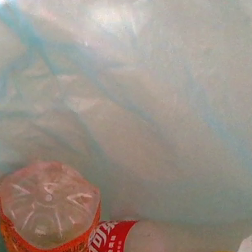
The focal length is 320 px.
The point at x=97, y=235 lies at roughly 10.7in from the camera.
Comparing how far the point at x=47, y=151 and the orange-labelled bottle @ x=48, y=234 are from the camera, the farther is the point at x=47, y=151.
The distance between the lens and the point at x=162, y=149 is 7.8in.
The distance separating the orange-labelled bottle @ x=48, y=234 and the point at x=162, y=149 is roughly 3.3in.
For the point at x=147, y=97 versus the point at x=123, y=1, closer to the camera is the point at x=123, y=1.
